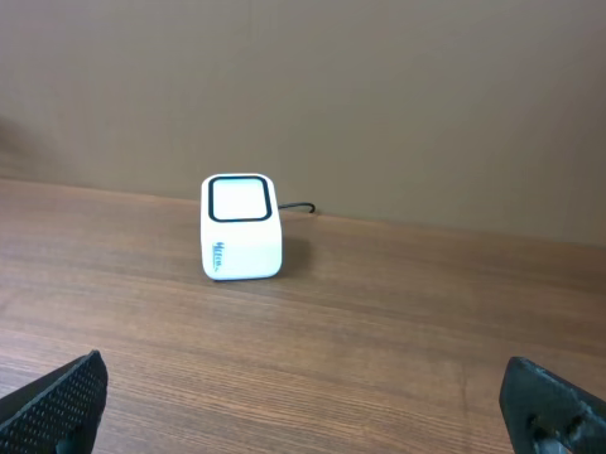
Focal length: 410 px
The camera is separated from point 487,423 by 30.3 centimetres.
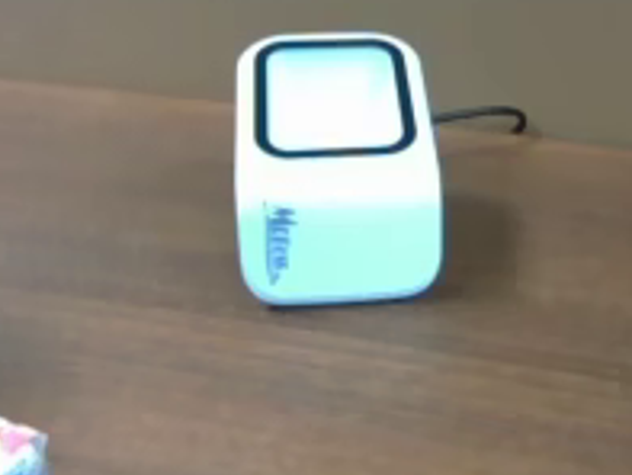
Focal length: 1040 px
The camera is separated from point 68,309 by 48.6 centimetres.
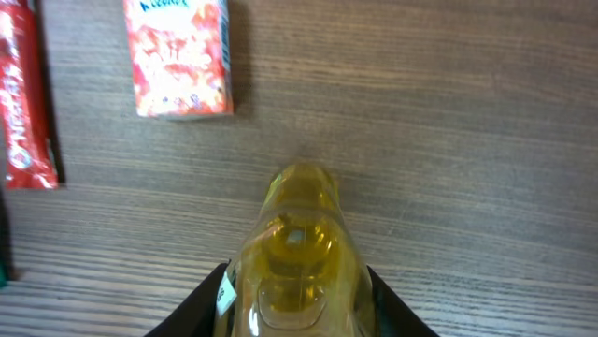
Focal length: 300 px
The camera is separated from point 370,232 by 20.7 centimetres.
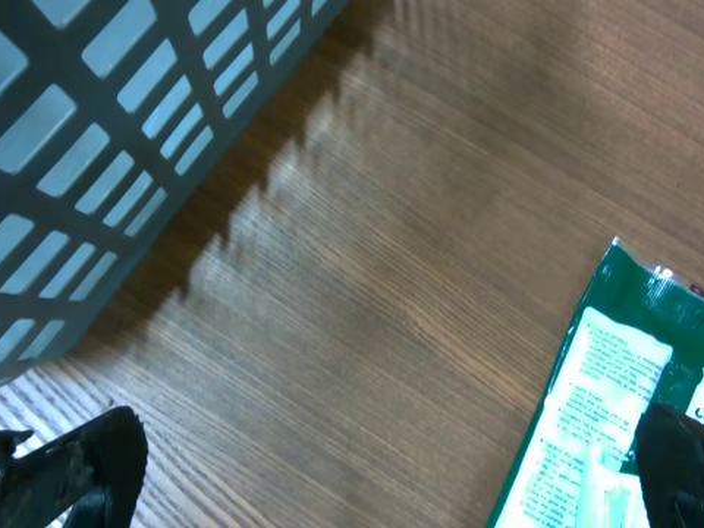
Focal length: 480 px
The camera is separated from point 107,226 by 20.7 centimetres.
